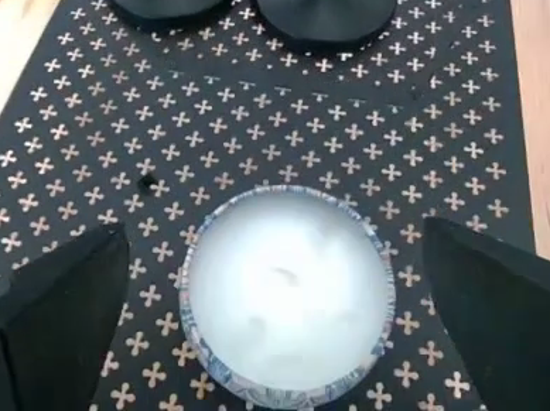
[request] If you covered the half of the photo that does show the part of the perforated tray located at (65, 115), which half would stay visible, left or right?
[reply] Right.
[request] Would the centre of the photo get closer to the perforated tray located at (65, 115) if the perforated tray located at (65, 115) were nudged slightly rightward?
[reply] Yes.
